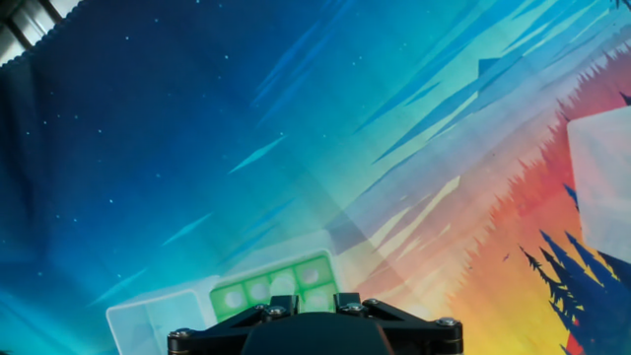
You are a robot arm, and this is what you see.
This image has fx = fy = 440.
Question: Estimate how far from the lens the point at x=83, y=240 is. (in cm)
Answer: around 43.8 cm

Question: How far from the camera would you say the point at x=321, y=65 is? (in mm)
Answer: around 424 mm

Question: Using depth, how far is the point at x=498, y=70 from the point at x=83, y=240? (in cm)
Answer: around 43.1 cm

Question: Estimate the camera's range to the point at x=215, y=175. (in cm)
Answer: around 43.2 cm

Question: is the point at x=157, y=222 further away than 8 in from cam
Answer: yes

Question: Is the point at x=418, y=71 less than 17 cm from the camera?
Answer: no

